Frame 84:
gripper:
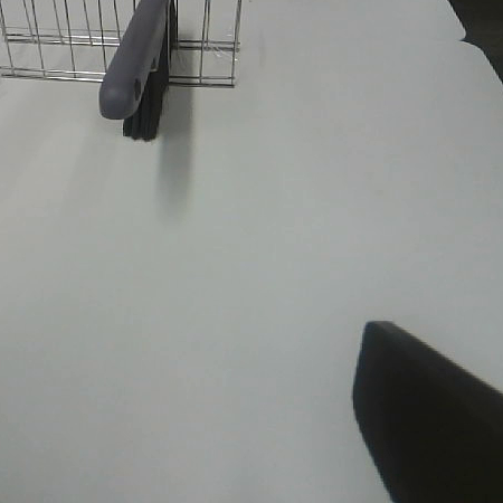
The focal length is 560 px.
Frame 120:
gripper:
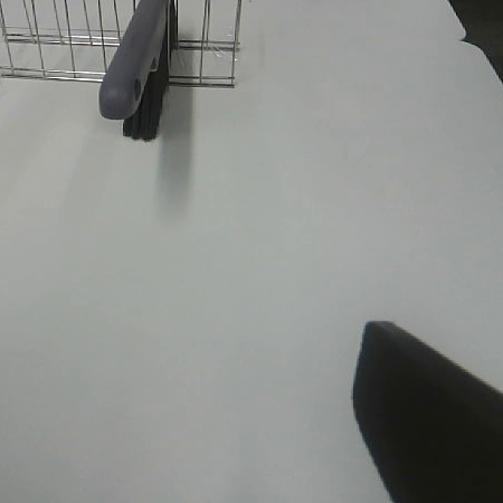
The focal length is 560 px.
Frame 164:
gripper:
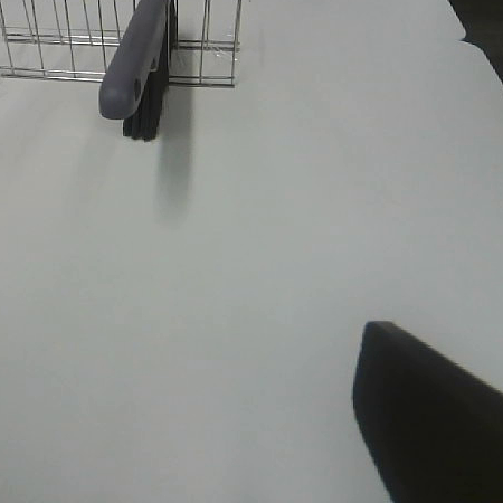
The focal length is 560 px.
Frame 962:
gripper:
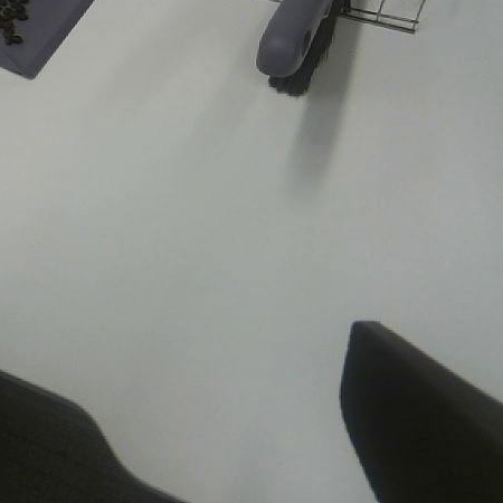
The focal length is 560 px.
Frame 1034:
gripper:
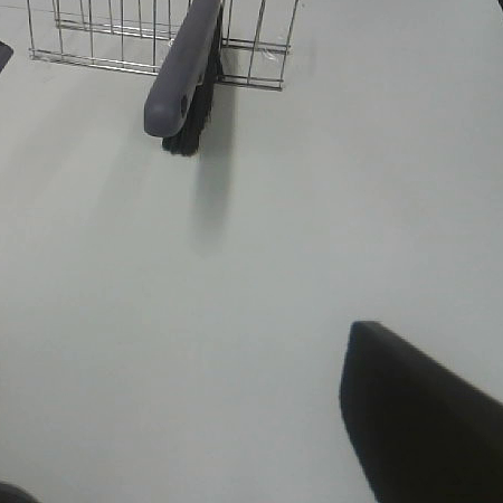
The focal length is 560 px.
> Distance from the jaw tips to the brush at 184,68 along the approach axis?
32.6 centimetres.
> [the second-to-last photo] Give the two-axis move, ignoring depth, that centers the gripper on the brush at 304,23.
9.1 centimetres to the right, 5.8 centimetres up.
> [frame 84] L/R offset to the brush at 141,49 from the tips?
1.5 centimetres to the left.
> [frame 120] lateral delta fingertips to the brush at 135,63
1.9 centimetres to the left.
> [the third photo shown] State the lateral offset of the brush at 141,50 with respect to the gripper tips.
1.5 centimetres to the left.
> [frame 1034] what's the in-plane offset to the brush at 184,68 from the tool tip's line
1.9 centimetres to the right, 2.6 centimetres up.
